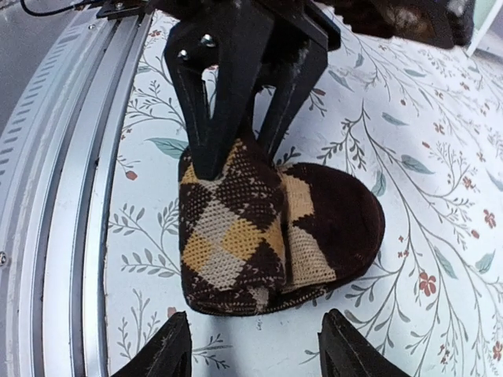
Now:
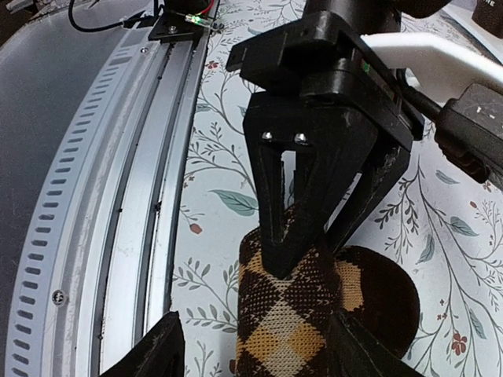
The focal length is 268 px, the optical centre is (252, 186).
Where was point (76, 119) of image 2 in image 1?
[25, 94]
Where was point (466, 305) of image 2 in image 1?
[429, 243]
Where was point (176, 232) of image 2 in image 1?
[112, 181]
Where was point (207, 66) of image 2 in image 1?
[150, 34]
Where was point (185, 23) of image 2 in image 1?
[131, 1]
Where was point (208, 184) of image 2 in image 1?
[145, 134]
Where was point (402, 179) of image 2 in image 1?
[344, 120]
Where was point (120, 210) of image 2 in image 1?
[62, 169]
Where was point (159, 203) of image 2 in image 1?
[99, 158]
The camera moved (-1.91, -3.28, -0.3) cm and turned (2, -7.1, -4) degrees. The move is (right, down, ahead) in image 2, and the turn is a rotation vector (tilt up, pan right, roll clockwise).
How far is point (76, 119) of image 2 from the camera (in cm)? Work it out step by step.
Same point in image 1: (25, 94)
Lens distortion: too large to triangulate
Depth ≈ 22.1 cm
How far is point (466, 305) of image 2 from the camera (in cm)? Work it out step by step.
Same point in image 1: (429, 243)
Lens distortion: too large to triangulate
Depth ≈ 13.2 cm
